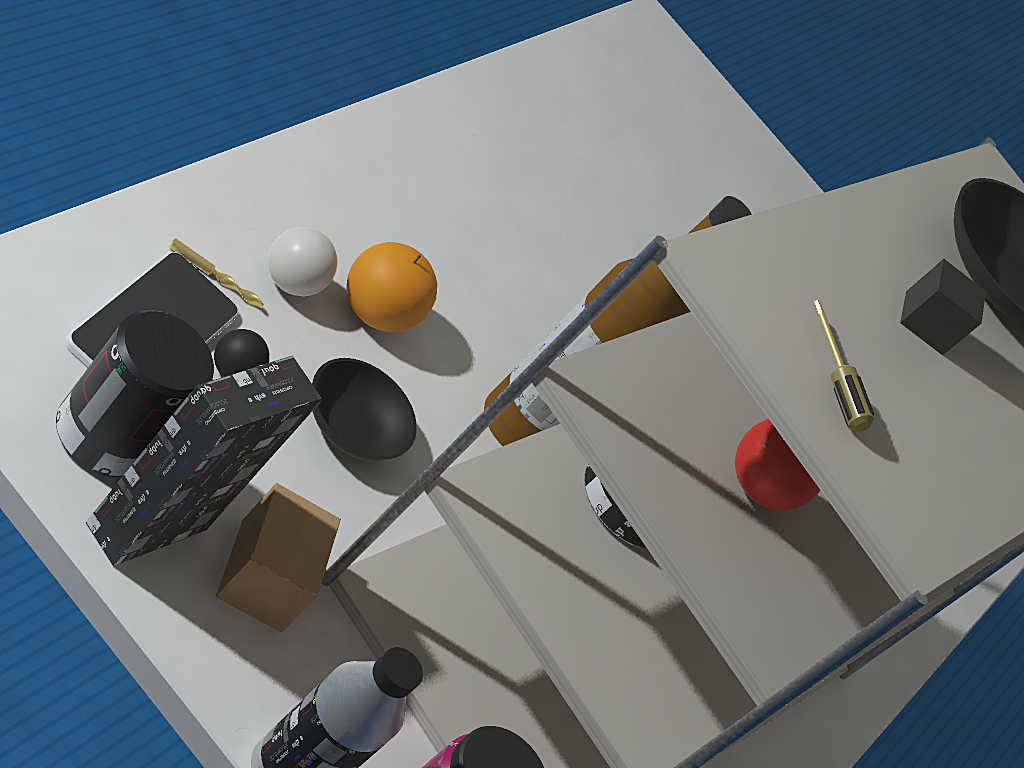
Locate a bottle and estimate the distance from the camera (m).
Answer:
(344, 715), 1.299 m

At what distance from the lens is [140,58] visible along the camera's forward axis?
3.17m

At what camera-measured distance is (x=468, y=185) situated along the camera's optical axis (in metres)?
1.89

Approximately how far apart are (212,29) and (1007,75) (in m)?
2.40

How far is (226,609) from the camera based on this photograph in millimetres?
1439

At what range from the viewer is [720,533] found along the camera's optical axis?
1.34 meters

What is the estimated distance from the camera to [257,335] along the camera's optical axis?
1556 mm

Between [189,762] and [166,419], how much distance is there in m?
1.17

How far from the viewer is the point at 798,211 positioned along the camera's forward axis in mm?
1357

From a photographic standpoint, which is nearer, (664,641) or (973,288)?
(973,288)

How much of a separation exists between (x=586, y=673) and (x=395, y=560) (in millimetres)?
217

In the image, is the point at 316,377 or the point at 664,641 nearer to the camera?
the point at 664,641

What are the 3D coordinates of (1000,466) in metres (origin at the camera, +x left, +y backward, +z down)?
(-0.319, -1.317, 0.054)

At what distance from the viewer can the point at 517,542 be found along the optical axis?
1425 millimetres

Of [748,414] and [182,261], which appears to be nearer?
[748,414]

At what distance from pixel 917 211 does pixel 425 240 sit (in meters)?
0.51

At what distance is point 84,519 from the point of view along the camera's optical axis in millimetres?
1413

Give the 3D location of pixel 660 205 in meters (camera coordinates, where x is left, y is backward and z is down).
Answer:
(-0.151, -2.056, -0.182)
